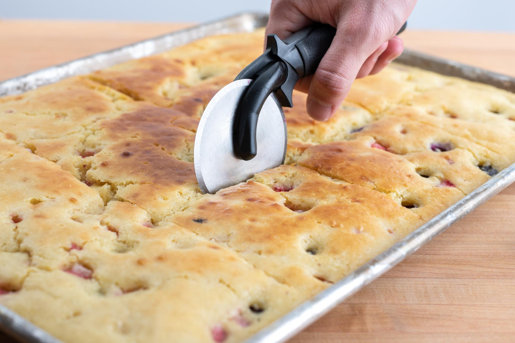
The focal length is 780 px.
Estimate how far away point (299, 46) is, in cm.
62.6
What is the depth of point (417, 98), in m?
0.768
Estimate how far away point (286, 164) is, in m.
0.650
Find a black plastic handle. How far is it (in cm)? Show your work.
Location: (277, 78)
Edges: (233, 151), (320, 24)
Apparent size = √((320 − 233)² + (151 − 24)²) = 154 px
True size ≈ 11.9 cm
Distance = focal length × true size / apparent size = 780 × 11.9 / 154 = 60.3 cm
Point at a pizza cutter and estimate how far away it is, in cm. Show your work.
Location: (253, 102)
Edges: (200, 189), (318, 24)
Apparent size = √((318 − 200)² + (189 − 24)²) = 203 px
True size ≈ 15.6 cm
Distance = focal length × true size / apparent size = 780 × 15.6 / 203 = 59.9 cm
